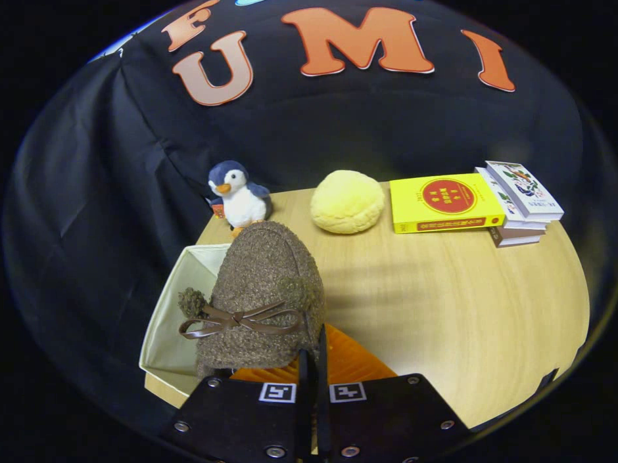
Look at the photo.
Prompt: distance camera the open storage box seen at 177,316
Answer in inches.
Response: 11.4 inches

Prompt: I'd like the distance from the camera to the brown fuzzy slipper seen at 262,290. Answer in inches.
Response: 5.1 inches

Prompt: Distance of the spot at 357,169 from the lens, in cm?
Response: 65.8 centimeters

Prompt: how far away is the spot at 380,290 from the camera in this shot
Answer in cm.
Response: 38.2 centimeters

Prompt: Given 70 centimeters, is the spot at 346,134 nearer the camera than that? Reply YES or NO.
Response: YES

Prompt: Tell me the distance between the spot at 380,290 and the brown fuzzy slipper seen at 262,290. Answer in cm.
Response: 31.3 centimeters

